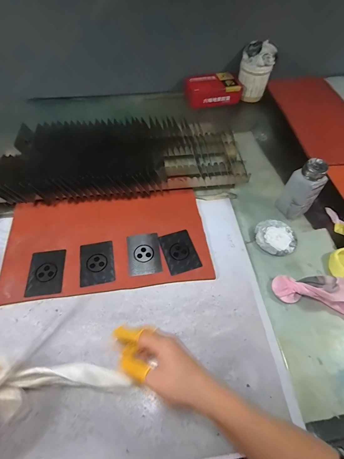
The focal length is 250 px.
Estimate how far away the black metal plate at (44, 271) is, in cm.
44.9
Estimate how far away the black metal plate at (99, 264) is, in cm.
46.0
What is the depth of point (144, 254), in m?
0.468
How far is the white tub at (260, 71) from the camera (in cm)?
76.6
